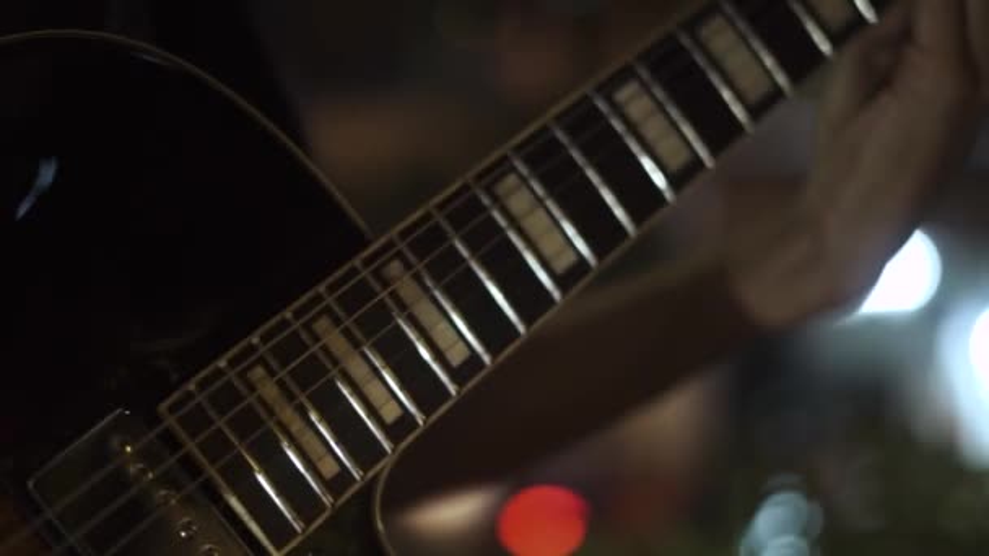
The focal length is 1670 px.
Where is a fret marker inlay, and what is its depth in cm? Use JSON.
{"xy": [358, 371], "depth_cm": 51.2}
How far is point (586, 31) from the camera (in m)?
0.700
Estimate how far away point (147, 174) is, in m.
0.505
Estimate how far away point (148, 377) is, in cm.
49.3
